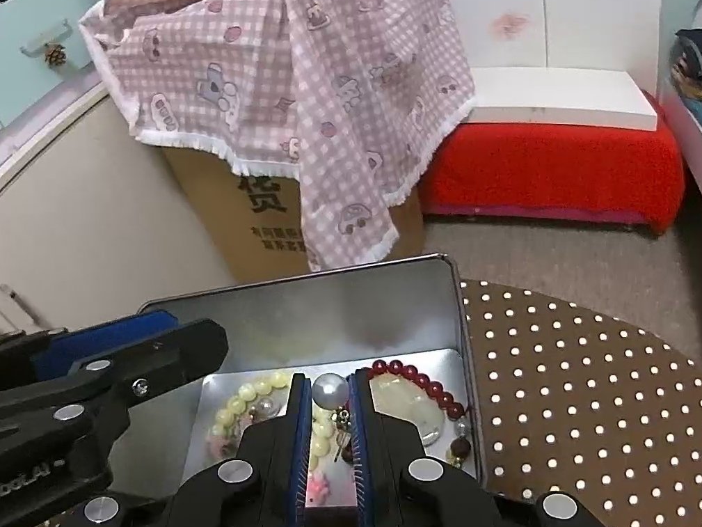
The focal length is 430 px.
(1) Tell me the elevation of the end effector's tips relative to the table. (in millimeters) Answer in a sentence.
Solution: I'd estimate 70 mm.
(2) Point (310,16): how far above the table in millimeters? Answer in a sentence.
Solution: Its height is 66 mm.
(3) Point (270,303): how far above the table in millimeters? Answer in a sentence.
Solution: It's 56 mm up.
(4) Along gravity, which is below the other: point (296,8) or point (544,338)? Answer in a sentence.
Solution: Point (544,338) is lower.
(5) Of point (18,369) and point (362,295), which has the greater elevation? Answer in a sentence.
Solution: It's point (18,369).
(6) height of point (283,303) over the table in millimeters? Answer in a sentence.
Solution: Its height is 55 mm.
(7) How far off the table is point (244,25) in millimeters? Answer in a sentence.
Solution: It's 85 mm up.
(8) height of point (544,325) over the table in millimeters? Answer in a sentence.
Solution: Its height is 0 mm.
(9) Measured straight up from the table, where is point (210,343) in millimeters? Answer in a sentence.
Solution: Its height is 87 mm.
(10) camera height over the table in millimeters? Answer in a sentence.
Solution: The camera is at 185 mm.
